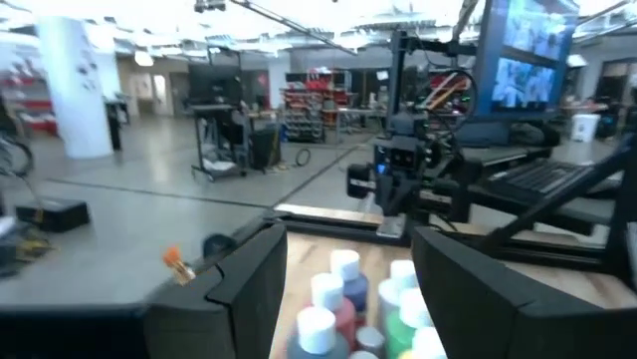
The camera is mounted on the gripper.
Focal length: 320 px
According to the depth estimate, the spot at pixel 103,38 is 5.3 meters from the camera.
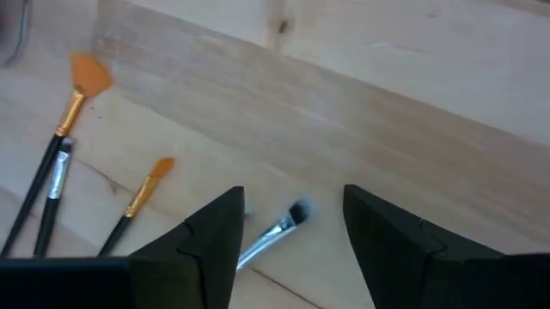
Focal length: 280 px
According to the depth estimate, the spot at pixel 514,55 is 0.1 meters from the camera.
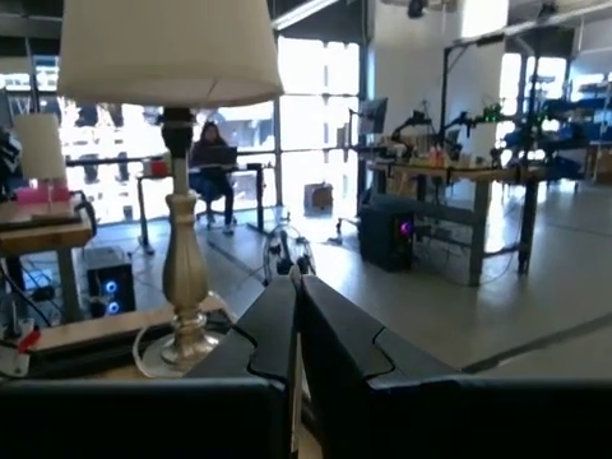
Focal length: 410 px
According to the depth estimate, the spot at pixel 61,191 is 1.9 meters from the camera.
